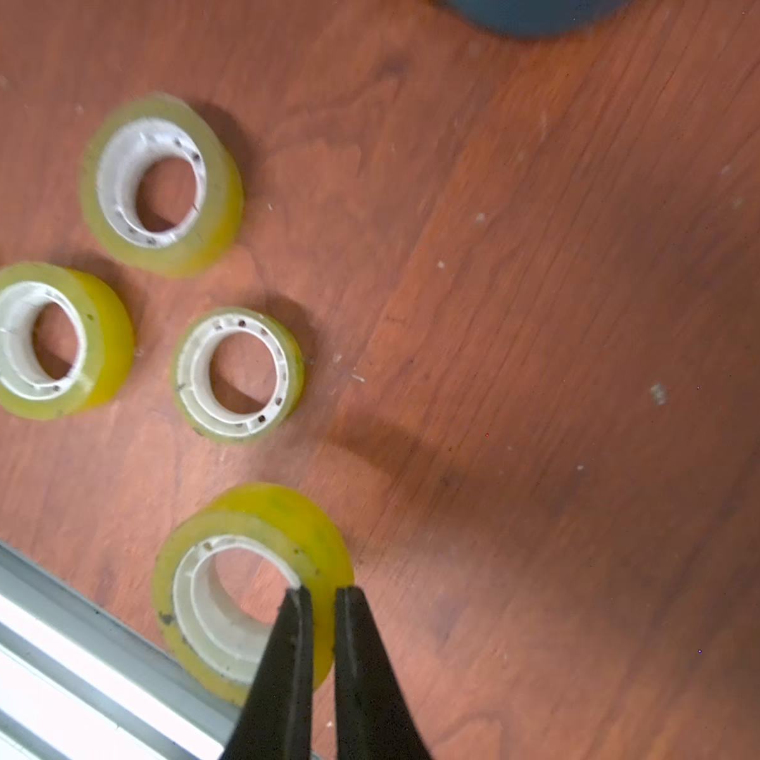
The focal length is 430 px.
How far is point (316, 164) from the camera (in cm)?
14.0
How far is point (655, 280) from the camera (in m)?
0.130
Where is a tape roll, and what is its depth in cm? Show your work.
Position in the image: (154, 130)
Endpoints: (97, 238), (221, 144)
Apparent size = sqrt((221 - 97)^2 + (238 - 144)^2) = 156 px
Real size ≈ 4.7 cm
Depth = focal length * real size / apparent size = 430 * 4.7 / 156 = 13.0 cm
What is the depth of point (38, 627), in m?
0.160
